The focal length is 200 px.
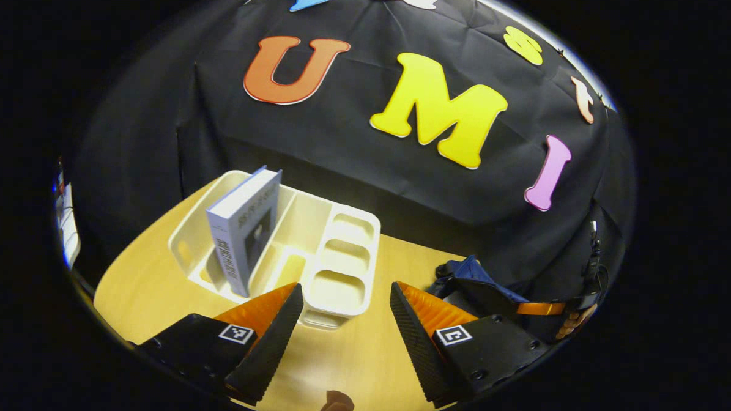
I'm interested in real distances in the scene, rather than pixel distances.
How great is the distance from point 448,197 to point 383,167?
0.218m

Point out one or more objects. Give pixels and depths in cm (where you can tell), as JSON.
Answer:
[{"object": "white bookshelf", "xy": [330, 256], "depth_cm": 30.4}, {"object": "schoolbag", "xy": [471, 281]}]

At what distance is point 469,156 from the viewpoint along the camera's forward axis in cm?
47.8

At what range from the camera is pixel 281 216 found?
0.339 meters

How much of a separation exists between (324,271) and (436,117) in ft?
1.559

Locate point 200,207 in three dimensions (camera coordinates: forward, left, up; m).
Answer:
(0.256, 0.296, -0.005)

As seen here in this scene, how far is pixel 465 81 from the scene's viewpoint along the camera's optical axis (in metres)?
0.368

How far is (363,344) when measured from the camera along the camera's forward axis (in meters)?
0.289

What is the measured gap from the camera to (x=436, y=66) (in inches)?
14.04

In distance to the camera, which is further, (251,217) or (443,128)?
(443,128)

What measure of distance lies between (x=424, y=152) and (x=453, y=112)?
0.509 ft

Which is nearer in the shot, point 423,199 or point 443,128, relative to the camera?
point 443,128

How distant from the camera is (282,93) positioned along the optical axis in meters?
0.405

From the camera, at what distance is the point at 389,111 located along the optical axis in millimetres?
435

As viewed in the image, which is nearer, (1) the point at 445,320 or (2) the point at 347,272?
(1) the point at 445,320

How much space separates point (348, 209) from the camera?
0.369 meters

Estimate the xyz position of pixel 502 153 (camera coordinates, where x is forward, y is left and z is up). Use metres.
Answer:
(0.462, -0.421, 0.176)

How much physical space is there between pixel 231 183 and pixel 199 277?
0.785ft
